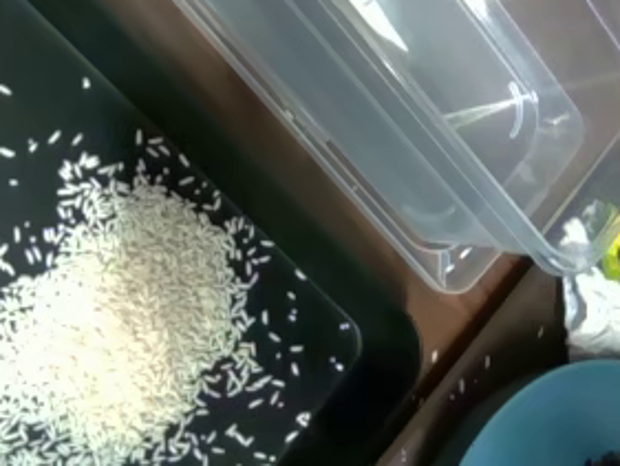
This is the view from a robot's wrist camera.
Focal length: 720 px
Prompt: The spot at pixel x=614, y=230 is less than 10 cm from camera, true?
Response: no

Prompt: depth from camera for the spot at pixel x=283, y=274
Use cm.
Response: About 35.0 cm from the camera.

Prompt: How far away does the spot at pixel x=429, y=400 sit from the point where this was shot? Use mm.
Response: Roughly 383 mm.

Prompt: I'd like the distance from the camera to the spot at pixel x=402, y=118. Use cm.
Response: 27.9 cm.

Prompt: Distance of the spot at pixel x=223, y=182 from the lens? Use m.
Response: 0.336 m, roughly.

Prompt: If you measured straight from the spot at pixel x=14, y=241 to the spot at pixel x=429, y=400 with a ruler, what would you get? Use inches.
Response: It's about 8.8 in.

